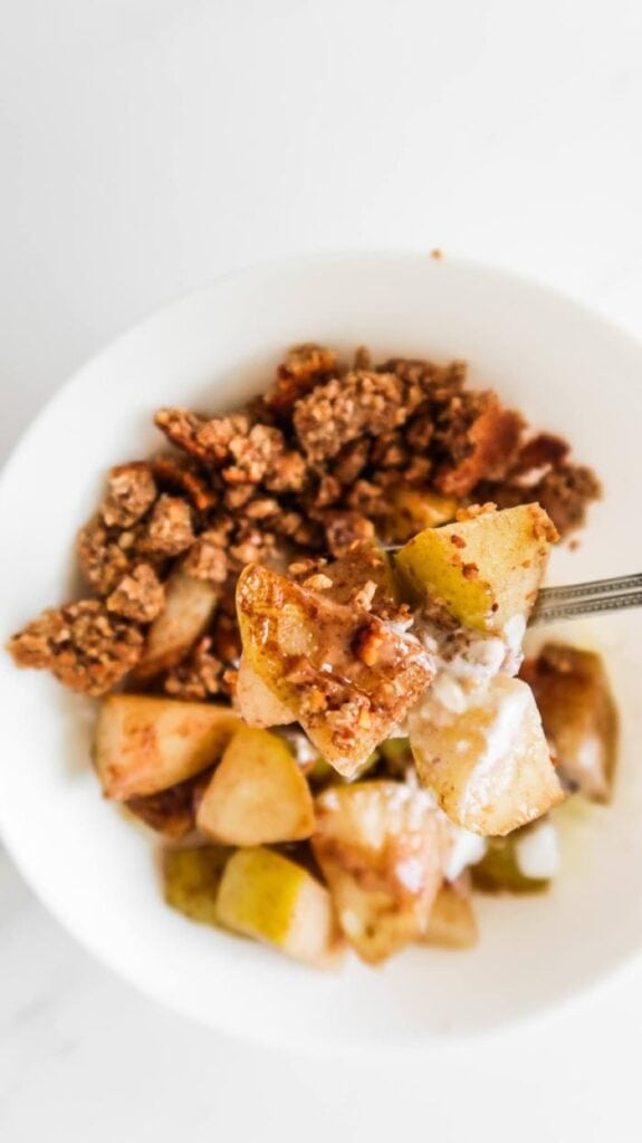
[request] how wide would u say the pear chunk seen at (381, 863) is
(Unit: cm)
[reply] 2.8 cm
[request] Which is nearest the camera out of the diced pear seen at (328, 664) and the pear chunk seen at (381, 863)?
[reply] the diced pear
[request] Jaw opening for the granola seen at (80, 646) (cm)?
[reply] 2.0 cm
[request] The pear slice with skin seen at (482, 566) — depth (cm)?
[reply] 29.6 cm
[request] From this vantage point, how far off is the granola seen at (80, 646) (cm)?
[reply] 35.3 cm
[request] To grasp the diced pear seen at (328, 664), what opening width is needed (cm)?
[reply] 2.9 cm
